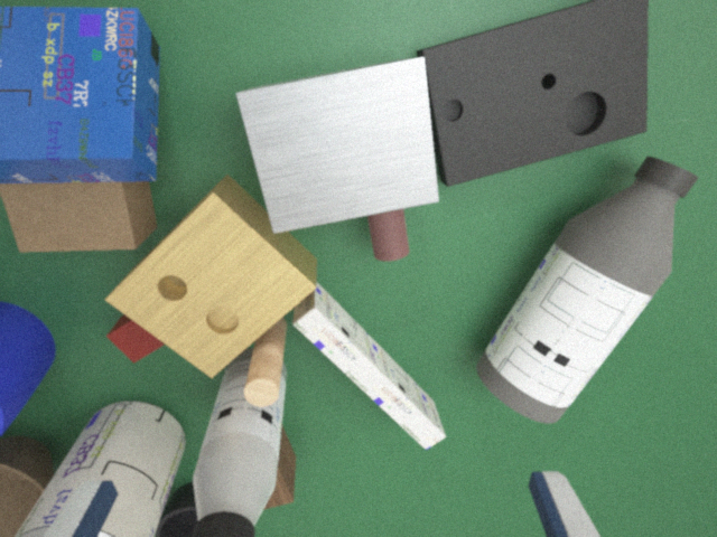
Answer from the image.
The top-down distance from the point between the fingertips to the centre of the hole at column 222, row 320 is 0.083 metres.
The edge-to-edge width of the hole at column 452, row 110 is 0.012 metres.
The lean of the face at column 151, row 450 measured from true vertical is 0 degrees.
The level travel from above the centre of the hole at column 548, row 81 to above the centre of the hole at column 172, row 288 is 0.246 metres.
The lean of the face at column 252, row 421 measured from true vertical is 0 degrees.
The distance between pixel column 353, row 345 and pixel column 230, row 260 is 0.096 metres.
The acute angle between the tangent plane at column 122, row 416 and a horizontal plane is 90 degrees.
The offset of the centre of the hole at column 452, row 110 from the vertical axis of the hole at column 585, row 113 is 0.081 metres.
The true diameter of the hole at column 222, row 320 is 0.019 metres.
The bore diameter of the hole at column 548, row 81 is 0.009 metres.
